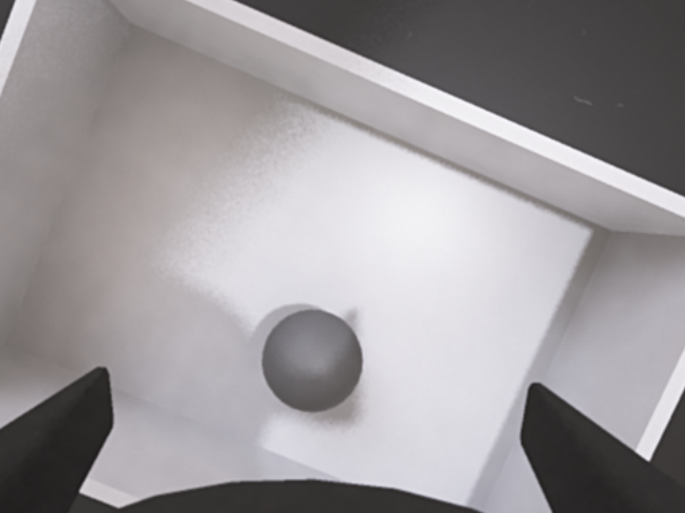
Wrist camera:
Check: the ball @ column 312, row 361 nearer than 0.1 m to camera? nope
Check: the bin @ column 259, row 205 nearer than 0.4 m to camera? yep
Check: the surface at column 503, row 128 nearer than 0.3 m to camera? yep
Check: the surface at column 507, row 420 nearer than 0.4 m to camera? yep
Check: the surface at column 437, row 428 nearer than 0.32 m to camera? yep
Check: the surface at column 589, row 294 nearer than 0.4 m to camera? yep
